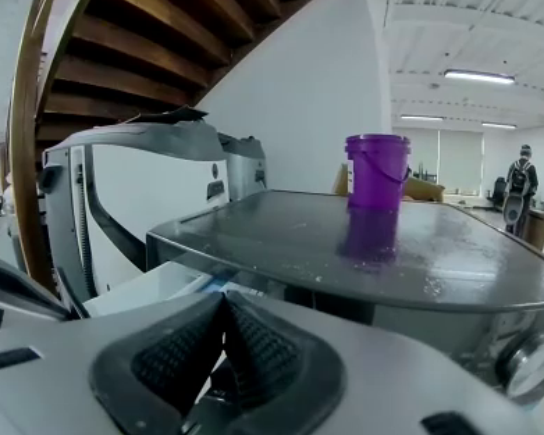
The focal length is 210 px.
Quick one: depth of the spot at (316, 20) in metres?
1.211 m.

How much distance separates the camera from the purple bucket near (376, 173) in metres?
0.484 m.

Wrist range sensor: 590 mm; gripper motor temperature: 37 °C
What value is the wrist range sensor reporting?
590 mm

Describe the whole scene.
A wide-angle view from behind a gripper shows a shiny dark tabletop with a plastic bucket standing on it. Large grey-and-white machines sit to the left under a wooden staircase. On the right, a bright room with ceiling lights stretches back, with a person standing in it.

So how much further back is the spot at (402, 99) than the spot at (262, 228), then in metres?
3.811 m.

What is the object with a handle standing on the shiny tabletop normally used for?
It is normally used for holding and carrying liquids or loose materials.

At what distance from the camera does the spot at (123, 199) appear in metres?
0.464 m.

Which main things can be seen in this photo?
Bucket, table, staircase, grey-and-white machines, person, ceiling lights, gripper

